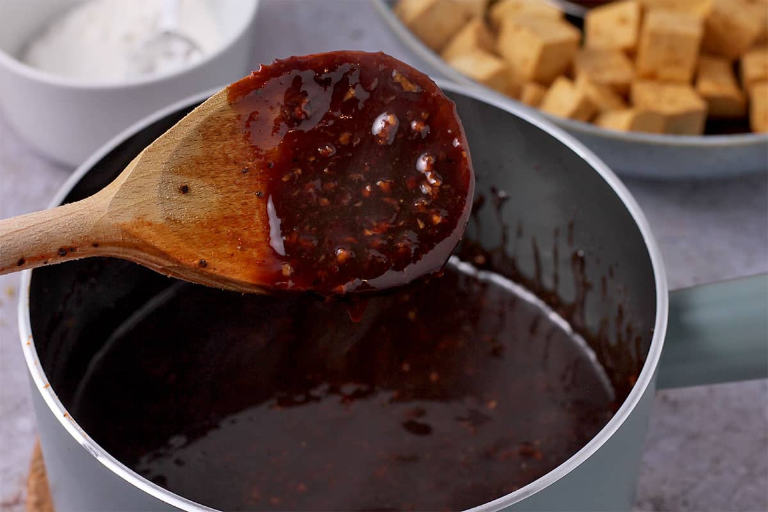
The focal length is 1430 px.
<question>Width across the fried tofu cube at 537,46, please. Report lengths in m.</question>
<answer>0.025</answer>
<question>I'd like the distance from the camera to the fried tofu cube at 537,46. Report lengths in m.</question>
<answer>0.441</answer>
